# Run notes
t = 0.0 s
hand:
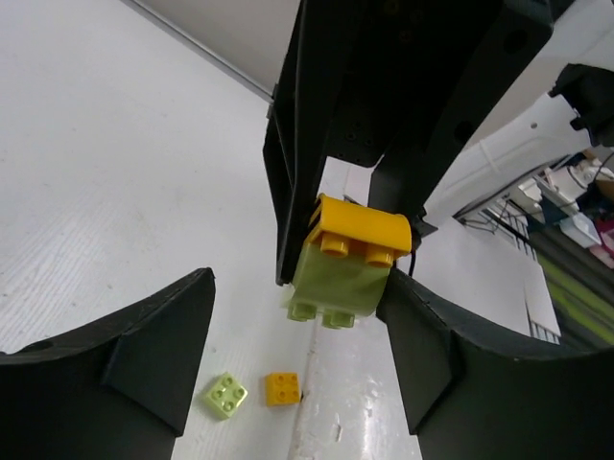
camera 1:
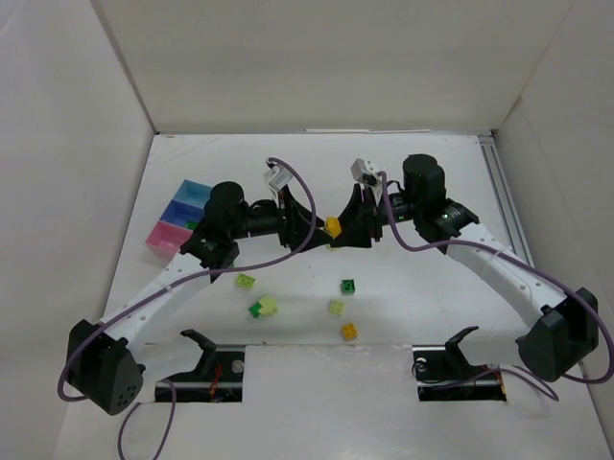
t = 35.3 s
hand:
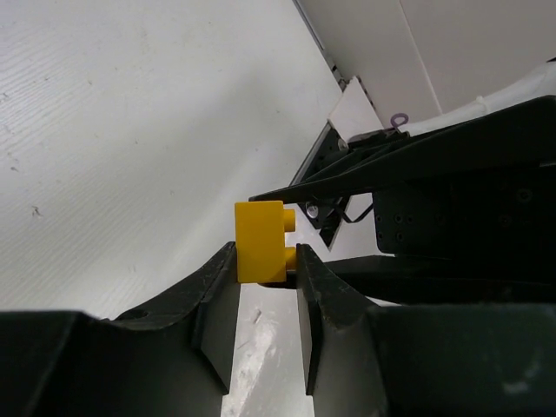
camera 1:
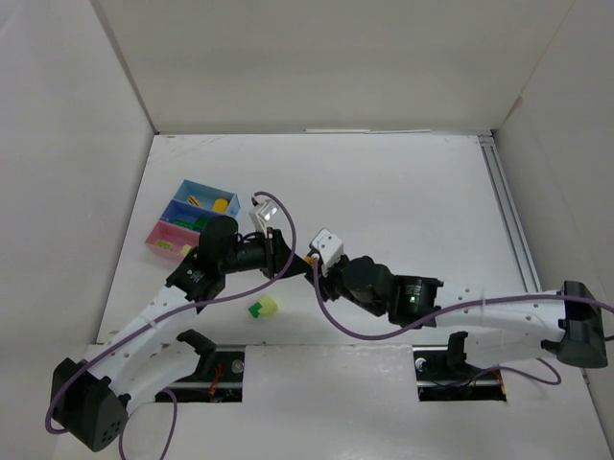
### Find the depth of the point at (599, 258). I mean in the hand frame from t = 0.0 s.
The estimated depth of the point at (599, 258) from the camera is 3066 millimetres.

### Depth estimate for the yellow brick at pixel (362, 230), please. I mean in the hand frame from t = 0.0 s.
The camera depth at the yellow brick at pixel (362, 230) is 122 millimetres.

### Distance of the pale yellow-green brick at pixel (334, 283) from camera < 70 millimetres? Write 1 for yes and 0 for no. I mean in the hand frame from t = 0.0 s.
0

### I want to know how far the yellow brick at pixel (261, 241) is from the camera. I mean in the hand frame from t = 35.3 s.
The depth of the yellow brick at pixel (261, 241) is 139 millimetres.

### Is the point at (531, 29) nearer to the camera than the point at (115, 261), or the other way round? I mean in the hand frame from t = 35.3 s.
Between the point at (115, 261) and the point at (531, 29), the one more in the foreground is the point at (115, 261).

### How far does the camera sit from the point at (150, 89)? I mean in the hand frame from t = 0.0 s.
The point at (150, 89) lies at roughly 541 millimetres from the camera.

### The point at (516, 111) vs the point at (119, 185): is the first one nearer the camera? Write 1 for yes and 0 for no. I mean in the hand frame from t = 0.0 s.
0

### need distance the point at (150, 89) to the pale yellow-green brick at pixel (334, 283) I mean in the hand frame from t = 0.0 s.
Straight-line distance, the point at (150, 89) to the pale yellow-green brick at pixel (334, 283): 525 millimetres.

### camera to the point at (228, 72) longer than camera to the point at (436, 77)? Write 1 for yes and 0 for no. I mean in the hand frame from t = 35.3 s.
0

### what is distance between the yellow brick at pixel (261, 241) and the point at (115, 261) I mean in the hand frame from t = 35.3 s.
The distance of the yellow brick at pixel (261, 241) from the point at (115, 261) is about 207 millimetres.

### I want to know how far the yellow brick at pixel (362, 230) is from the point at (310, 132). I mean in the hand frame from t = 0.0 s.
The real-world distance between the yellow brick at pixel (362, 230) and the point at (310, 132) is approximately 42 millimetres.

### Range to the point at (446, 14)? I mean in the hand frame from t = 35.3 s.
The camera's distance to the point at (446, 14) comes out to 599 millimetres.

